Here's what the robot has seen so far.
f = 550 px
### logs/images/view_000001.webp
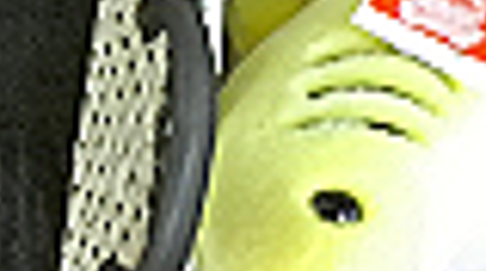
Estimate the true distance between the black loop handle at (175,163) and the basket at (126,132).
~11.3 cm
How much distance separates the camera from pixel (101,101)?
~32.6 cm
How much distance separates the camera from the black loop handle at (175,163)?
~17.3 cm
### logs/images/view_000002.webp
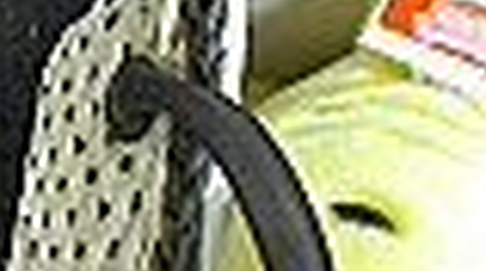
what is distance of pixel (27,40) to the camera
~29.6 cm
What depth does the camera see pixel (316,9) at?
~23.8 cm
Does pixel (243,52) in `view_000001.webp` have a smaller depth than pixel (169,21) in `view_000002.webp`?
No
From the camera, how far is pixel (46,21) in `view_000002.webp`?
~30.4 cm
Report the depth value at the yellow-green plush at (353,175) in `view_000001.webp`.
~19.5 cm
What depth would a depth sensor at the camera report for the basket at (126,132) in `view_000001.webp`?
~27.9 cm
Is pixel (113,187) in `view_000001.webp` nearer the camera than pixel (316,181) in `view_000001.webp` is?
No
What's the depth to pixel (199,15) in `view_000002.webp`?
~16.5 cm
